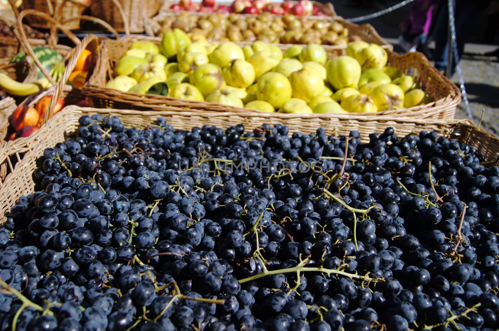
(1) What's the z-distance of the wicker basket near (x=158, y=101) from the camera in cm? Leave out the unit.
Solution: 61.8
(2) How long is the wicker basket near (x=158, y=101) from one end to the other in cm? Leave out the unit.
Solution: 62.0
(3) What's nearer the camera in this picture, the basket handle near (x=68, y=72) or the yellow fruit in basket near (x=225, y=98)?
Solution: basket handle
